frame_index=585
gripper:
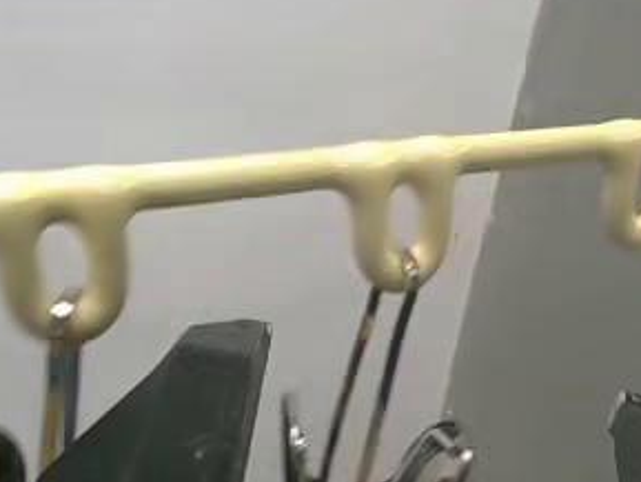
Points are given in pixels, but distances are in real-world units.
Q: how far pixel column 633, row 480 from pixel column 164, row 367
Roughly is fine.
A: 5 cm
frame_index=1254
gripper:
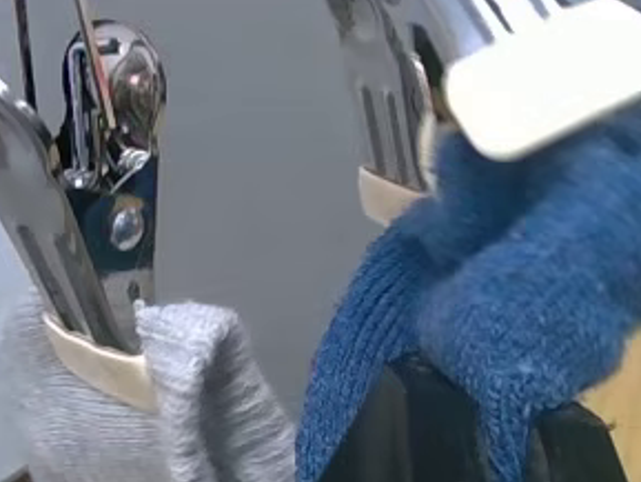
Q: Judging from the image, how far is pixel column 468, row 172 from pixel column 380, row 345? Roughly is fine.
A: 2 cm
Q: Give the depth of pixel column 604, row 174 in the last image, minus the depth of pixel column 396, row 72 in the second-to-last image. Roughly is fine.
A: -80 cm
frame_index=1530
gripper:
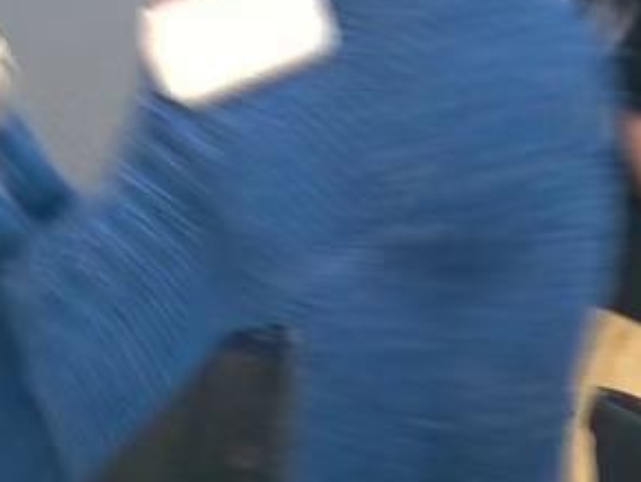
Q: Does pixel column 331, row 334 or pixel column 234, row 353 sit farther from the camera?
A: Pixel column 331, row 334
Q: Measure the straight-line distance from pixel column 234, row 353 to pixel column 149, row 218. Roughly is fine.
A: 4 cm
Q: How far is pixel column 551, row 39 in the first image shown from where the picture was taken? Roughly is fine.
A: 93 cm
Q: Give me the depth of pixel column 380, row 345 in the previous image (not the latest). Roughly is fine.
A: 9 cm
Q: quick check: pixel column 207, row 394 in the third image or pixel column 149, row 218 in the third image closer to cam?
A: Pixel column 207, row 394 in the third image
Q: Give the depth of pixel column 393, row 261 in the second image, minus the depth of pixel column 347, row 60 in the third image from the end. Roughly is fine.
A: -76 cm
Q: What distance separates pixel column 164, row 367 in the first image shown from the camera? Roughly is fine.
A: 9 cm
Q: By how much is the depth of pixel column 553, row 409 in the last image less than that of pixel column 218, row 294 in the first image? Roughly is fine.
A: 74 cm
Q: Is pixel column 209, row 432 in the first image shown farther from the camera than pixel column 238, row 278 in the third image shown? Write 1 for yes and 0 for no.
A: 0
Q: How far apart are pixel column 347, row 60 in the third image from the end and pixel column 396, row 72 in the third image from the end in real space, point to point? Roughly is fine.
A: 6 cm
